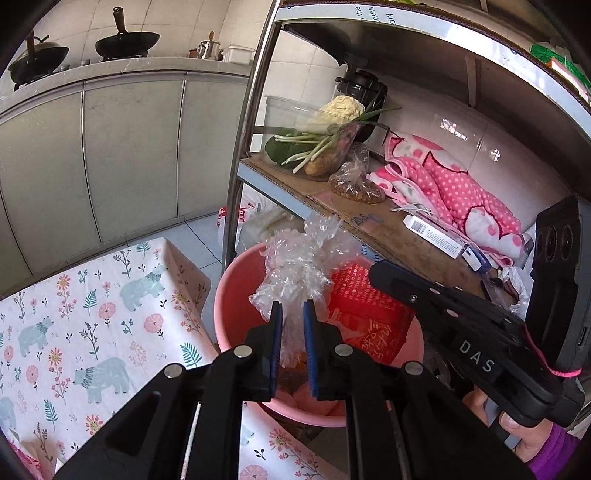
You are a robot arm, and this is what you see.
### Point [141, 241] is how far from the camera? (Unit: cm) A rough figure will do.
Its depth is about 88 centimetres.

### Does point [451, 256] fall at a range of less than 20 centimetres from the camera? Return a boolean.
false

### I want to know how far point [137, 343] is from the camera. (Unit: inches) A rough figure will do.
7 inches from the camera.

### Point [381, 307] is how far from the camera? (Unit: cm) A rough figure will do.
It's about 15 centimetres away.

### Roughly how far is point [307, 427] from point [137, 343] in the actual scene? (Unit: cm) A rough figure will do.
31 centimetres or so.

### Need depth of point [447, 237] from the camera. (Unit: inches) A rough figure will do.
Close to 14 inches.

